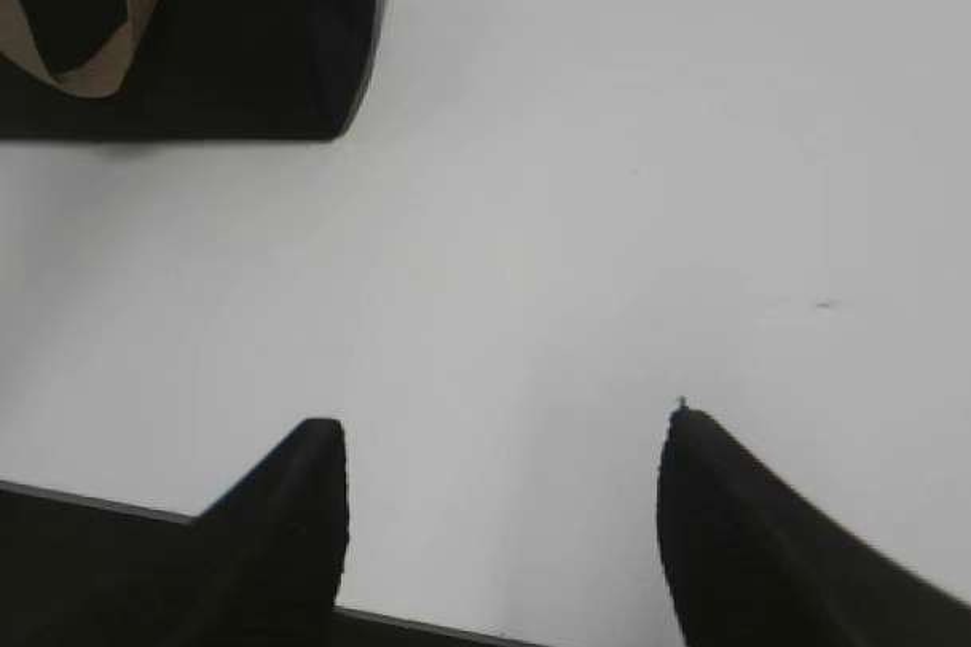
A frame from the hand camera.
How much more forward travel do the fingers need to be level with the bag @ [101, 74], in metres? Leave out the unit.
0.333

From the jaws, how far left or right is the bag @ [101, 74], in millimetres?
205 left

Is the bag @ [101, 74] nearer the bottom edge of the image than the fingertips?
no

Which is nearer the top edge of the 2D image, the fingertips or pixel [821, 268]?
pixel [821, 268]

